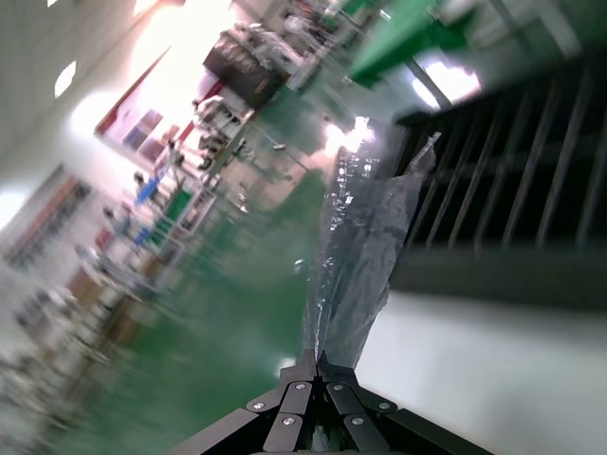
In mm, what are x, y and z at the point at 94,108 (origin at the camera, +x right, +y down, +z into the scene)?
(-3908, -2218, 6977)

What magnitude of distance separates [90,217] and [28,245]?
3.413 ft

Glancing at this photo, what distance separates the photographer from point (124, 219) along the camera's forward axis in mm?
6285

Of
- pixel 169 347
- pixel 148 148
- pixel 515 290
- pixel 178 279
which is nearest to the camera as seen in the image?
pixel 515 290

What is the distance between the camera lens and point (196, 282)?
16.078 ft

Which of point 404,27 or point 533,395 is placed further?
point 404,27

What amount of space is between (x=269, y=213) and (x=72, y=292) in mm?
4412

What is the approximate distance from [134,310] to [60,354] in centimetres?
122.2

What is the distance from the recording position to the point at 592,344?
41.7 cm

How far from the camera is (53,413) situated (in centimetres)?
555.8

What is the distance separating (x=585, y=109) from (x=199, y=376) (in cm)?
330.3

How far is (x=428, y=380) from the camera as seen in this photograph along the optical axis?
547 mm

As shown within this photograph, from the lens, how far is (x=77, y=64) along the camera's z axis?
21.343 ft

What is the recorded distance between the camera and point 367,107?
11.893ft

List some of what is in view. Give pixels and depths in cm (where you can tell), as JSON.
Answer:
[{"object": "packaging", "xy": [365, 246]}, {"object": "black container", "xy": [512, 190], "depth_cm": 49.4}]

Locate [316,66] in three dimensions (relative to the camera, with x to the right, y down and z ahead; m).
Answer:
(0.261, -2.719, 6.347)

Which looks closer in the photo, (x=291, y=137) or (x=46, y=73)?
(x=291, y=137)

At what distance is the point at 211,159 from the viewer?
15.808 ft
